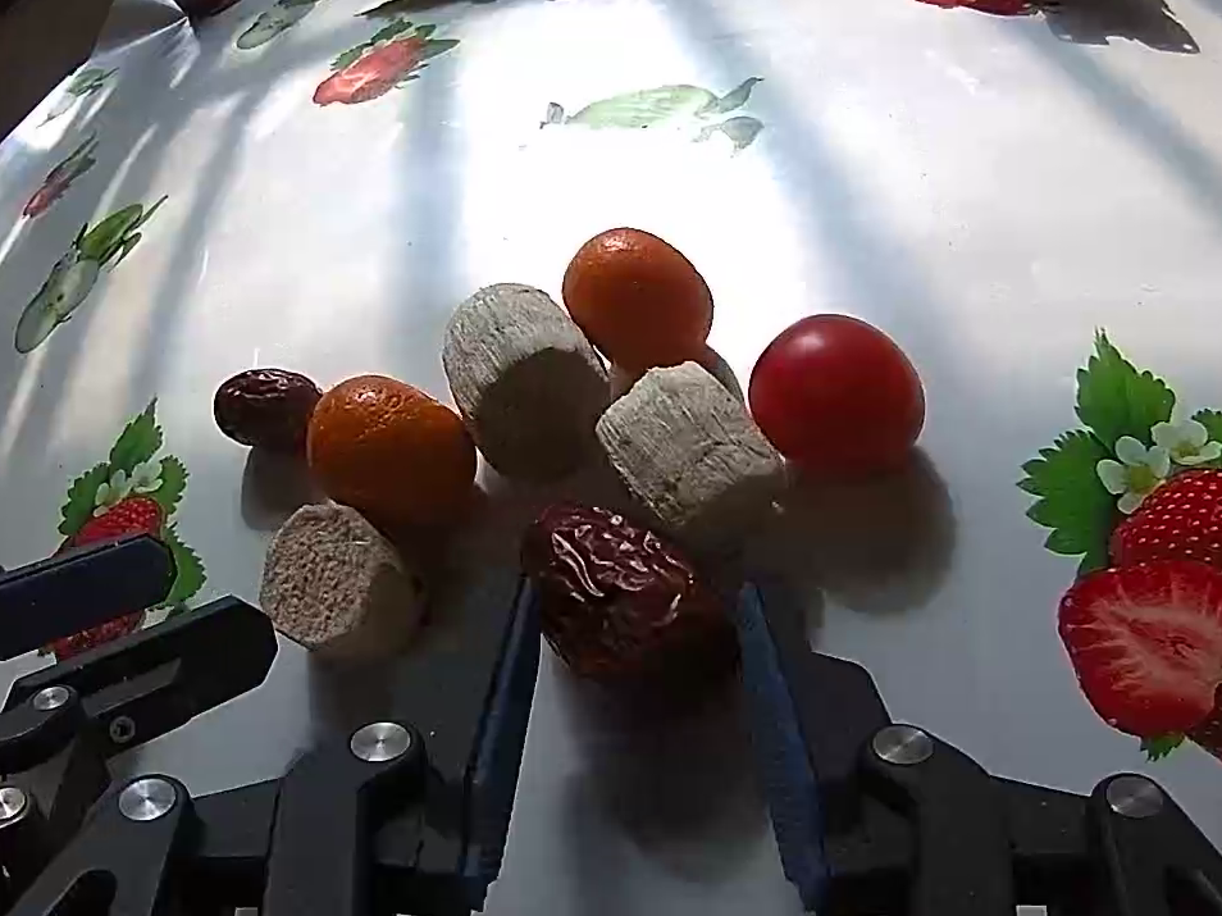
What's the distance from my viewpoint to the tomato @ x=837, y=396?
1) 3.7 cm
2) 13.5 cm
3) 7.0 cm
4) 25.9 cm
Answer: 2
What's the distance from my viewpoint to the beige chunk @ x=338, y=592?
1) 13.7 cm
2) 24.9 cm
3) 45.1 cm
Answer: 1
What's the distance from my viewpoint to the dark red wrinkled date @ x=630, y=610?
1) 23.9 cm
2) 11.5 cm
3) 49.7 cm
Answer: 2
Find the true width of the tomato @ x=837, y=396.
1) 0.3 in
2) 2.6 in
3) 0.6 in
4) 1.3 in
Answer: 4
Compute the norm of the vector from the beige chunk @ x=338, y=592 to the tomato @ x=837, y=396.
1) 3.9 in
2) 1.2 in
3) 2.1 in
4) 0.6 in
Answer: 1
